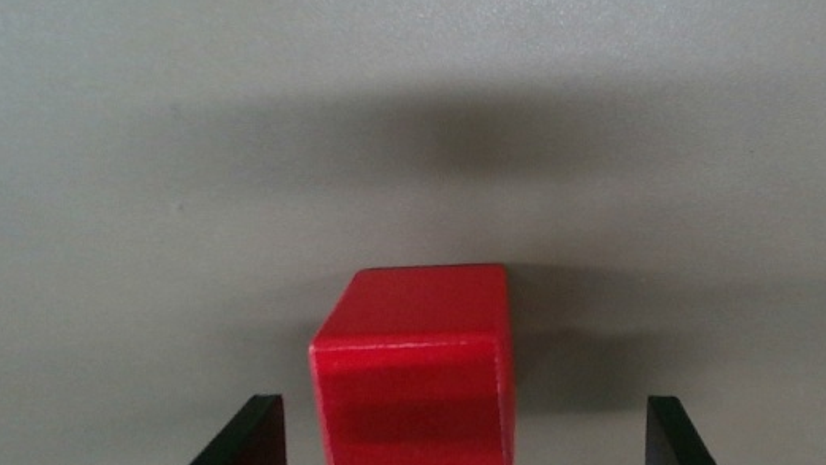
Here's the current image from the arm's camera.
Point to the red block, then give the depth in millimetres. It may not be in the frame, in which case answer 'unknown'.
Answer: [414, 381], 150 millimeters
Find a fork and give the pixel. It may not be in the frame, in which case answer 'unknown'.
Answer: unknown
